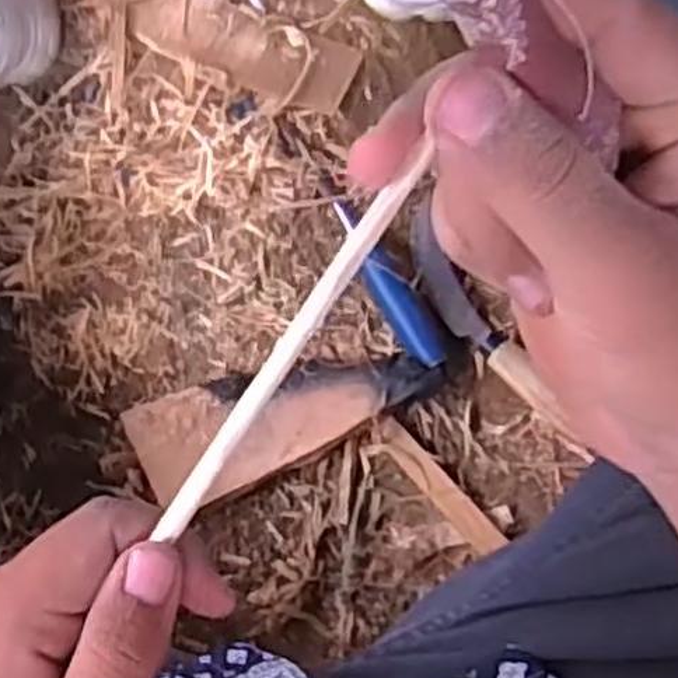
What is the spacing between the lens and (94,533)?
0.855 feet

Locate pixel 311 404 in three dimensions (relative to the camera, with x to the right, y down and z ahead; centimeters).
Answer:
(-2.1, 4.5, 66.4)

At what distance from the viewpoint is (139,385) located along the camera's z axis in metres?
0.68

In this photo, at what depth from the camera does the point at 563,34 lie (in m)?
0.23

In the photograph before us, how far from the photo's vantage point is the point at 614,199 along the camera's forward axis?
22.6cm

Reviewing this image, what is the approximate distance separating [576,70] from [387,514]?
1.560ft

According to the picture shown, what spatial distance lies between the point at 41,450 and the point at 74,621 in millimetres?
439

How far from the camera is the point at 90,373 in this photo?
68.5 centimetres

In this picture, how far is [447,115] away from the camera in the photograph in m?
0.23

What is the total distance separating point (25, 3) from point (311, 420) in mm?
374

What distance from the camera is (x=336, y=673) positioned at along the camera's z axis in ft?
1.64

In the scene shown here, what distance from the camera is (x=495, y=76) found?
0.743 ft

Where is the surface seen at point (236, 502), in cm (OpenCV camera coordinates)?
(-7.3, 11.5, 67.0)

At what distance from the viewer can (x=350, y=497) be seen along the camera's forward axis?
26.19 inches

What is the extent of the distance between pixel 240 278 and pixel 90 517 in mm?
449

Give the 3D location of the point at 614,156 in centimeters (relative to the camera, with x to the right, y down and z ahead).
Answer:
(6.5, -4.4, 24.9)
